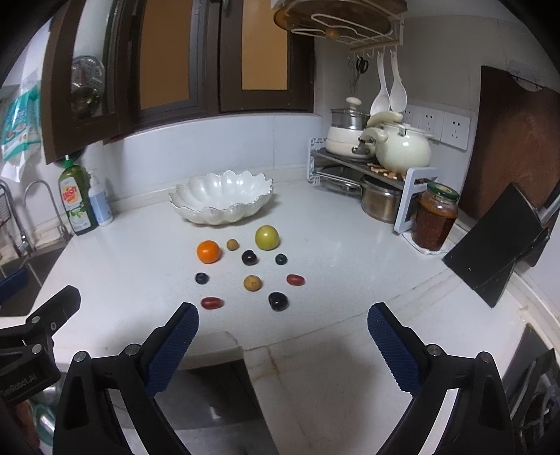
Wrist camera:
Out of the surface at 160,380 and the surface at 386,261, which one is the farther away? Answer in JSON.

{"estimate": "surface at 386,261"}

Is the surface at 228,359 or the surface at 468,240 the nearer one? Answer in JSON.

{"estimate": "surface at 228,359"}

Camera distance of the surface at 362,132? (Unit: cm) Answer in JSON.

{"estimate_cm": 54}

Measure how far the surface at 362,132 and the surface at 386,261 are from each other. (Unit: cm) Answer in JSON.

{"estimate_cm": 38}

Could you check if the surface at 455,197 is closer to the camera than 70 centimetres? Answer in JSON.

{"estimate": true}

